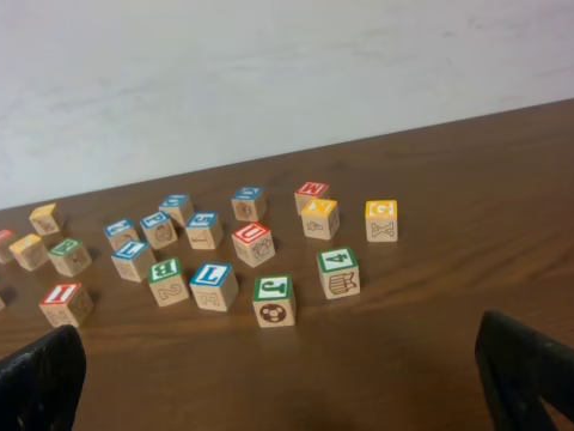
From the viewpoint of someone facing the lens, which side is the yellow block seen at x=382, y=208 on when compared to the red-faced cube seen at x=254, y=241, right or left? left
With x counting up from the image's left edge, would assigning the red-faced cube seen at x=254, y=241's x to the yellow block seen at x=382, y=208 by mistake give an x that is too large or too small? too small
